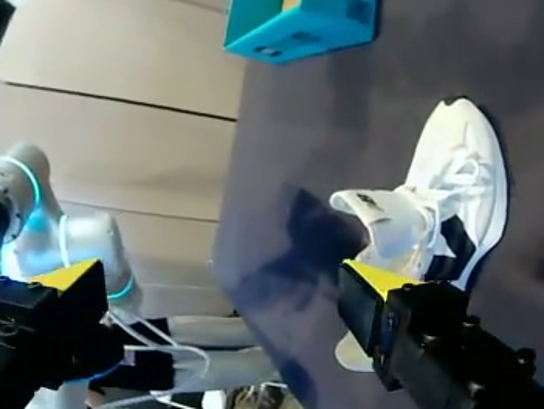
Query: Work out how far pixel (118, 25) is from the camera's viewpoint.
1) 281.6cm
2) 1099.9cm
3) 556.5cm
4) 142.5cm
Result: 4
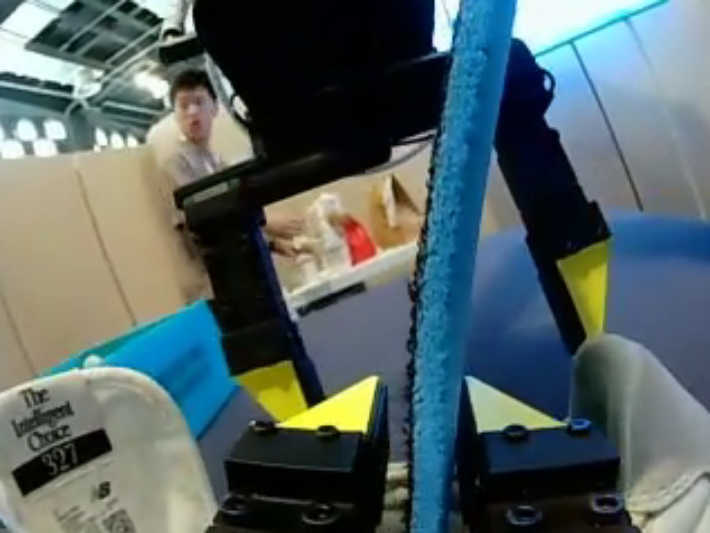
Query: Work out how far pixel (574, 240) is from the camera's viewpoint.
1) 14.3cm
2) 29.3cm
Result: 1
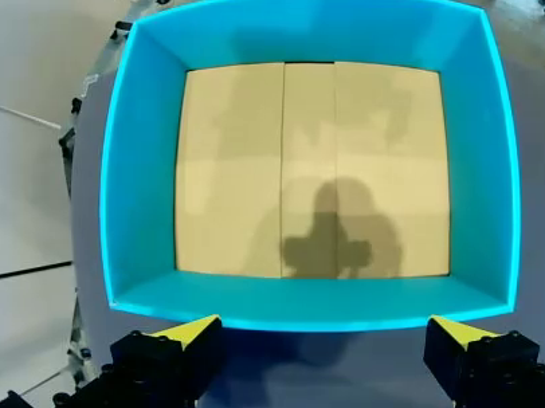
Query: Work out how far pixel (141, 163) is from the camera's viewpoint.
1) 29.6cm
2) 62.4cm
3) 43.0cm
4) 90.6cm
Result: 1
